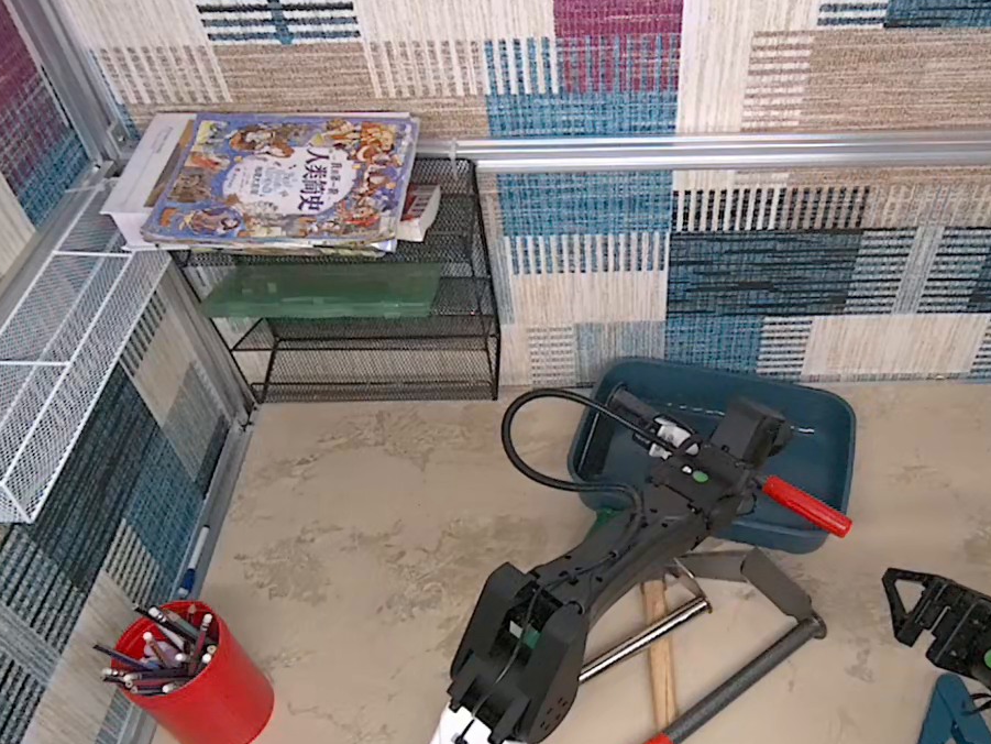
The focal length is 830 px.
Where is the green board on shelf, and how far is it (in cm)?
(251, 288), 101.2 cm
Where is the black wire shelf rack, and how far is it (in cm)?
(437, 357), 121.6 cm
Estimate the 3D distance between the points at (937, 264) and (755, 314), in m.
0.249
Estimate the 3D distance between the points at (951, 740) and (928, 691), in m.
0.056
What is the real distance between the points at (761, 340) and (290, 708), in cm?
78.8
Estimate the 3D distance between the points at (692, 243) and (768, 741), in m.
0.621
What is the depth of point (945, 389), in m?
1.267
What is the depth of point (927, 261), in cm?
111.9
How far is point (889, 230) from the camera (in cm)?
108.3
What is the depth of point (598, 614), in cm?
69.7
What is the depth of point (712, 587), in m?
1.027
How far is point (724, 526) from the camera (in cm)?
81.9
